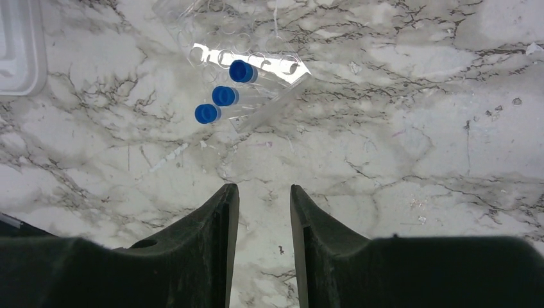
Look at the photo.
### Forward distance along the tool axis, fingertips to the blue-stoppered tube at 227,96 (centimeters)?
6.2 centimeters

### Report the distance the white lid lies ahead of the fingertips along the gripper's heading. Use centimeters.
20.0 centimeters

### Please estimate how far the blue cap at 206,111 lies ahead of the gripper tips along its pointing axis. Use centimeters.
5.7 centimeters

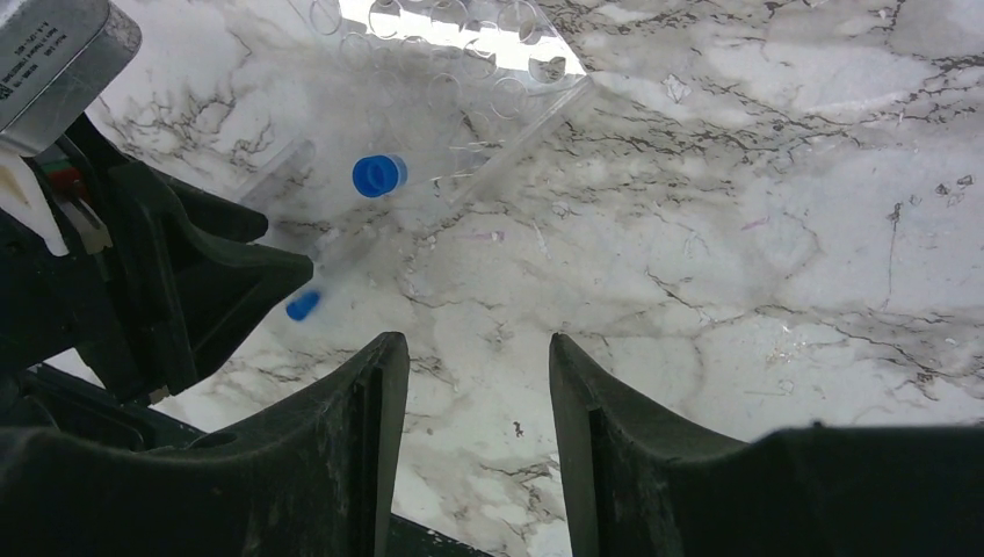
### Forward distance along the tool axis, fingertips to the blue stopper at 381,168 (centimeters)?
4.7 centimeters

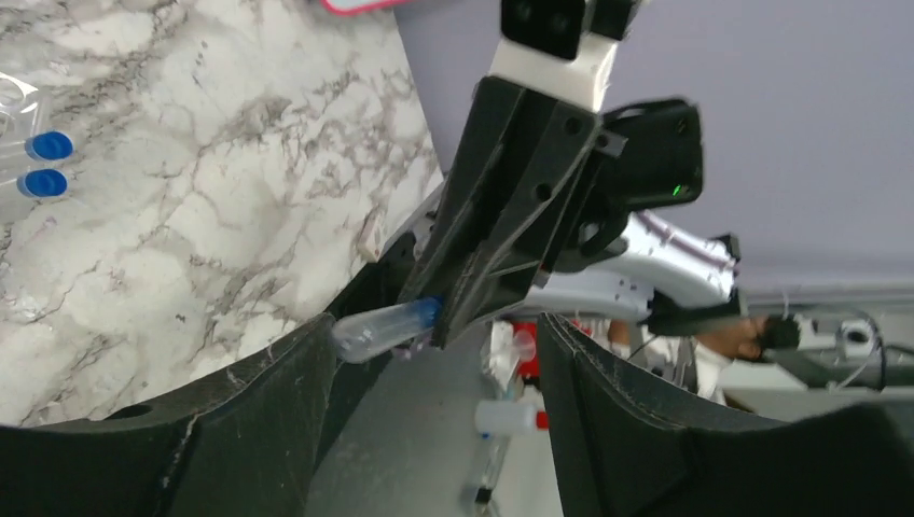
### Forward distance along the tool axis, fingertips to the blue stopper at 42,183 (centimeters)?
8.7 centimeters

